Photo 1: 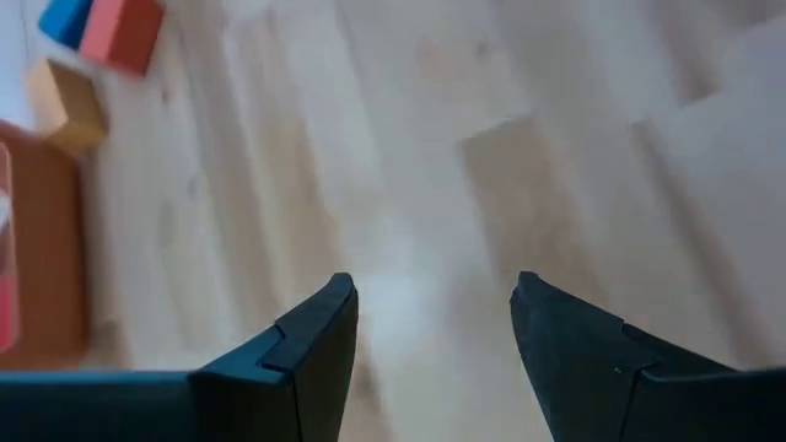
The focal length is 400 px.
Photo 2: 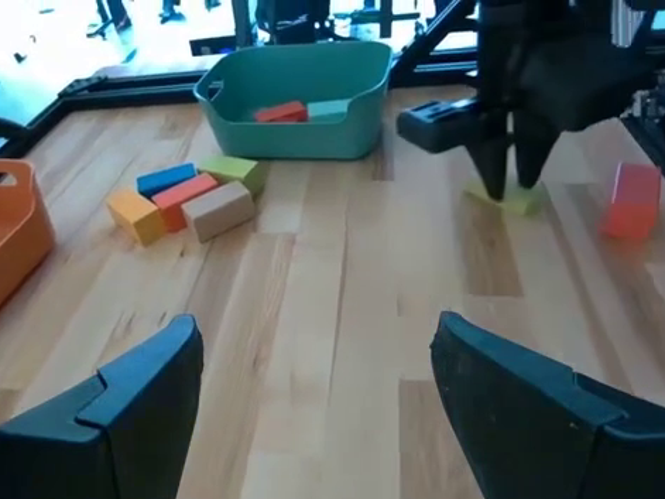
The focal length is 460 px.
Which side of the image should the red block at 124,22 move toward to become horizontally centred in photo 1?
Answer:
right
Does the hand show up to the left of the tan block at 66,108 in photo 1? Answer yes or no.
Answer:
No.
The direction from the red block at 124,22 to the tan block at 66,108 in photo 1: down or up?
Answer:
down
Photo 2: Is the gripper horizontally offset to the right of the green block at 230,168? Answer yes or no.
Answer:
Yes.
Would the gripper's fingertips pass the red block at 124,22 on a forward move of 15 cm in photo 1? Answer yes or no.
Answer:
No.
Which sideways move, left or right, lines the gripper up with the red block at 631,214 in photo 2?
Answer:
right
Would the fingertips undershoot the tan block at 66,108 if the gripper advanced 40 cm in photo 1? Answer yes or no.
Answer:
No.
